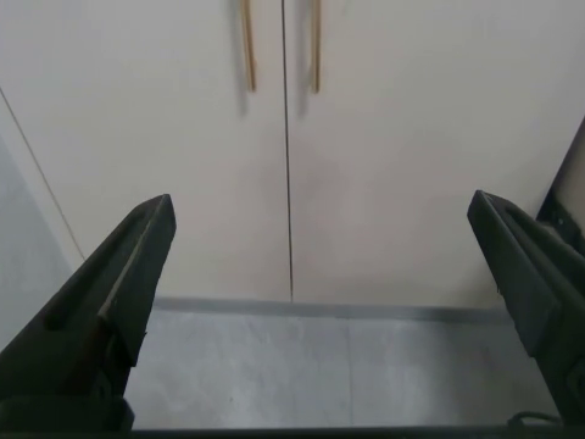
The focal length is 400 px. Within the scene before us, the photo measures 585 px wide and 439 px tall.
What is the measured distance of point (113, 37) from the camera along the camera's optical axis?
1.644ft

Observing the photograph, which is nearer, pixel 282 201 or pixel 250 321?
pixel 282 201

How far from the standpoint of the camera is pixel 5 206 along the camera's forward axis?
0.62m

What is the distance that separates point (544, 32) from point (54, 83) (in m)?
0.63

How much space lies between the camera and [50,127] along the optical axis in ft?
1.93

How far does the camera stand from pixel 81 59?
1.711 ft

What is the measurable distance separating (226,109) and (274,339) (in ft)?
1.68

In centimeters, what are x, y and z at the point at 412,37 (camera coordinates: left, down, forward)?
(-14.8, -22.2, 48.2)

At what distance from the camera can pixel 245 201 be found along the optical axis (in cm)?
65.5

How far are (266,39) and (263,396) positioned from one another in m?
0.63

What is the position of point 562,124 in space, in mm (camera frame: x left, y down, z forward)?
(-376, -131, 543)

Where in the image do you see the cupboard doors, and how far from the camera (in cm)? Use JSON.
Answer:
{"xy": [394, 146], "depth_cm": 57.8}

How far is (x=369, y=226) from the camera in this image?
675 mm

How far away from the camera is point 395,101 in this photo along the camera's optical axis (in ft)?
1.76

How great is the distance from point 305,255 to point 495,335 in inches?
18.60

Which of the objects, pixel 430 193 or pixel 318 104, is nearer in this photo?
pixel 318 104

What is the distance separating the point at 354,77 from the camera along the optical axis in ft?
1.70

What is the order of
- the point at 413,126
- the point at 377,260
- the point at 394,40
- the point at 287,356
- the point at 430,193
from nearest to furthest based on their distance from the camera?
the point at 394,40 < the point at 413,126 < the point at 430,193 < the point at 377,260 < the point at 287,356
